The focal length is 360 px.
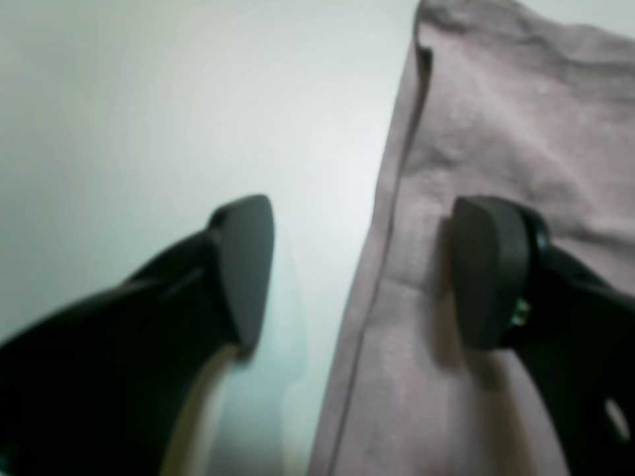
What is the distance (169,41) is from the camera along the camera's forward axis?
0.440 feet

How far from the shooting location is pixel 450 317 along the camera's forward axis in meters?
0.107

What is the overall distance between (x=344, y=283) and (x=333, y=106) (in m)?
0.061

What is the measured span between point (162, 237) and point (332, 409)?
74 millimetres

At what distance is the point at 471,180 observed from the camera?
116 mm

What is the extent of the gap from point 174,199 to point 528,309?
10.7 cm

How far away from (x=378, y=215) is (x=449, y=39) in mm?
72

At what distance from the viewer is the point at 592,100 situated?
119mm

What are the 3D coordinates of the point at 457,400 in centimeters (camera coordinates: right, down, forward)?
(4.2, 4.9, 10.3)

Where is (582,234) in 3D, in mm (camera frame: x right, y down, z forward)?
(84, -1, 104)

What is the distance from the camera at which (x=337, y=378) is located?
0.350ft

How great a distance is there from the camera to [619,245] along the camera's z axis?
104 mm

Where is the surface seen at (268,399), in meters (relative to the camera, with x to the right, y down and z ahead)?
(-0.014, 0.047, 0.107)

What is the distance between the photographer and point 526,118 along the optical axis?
0.120 meters

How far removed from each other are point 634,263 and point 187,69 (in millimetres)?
164

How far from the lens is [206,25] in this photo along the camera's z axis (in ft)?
0.440

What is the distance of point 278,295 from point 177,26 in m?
0.102

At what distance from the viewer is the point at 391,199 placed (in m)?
0.116
